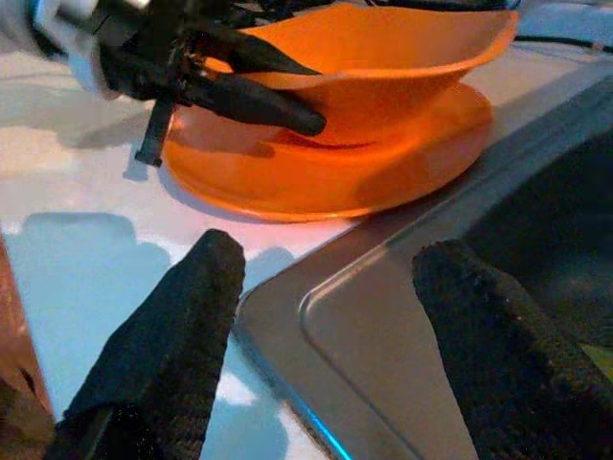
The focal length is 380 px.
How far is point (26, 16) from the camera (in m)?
0.182
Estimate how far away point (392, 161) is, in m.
0.249
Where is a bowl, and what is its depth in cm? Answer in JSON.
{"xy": [388, 59], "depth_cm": 29.5}
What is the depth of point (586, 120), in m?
0.297
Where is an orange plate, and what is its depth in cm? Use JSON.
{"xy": [259, 172], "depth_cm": 24.1}
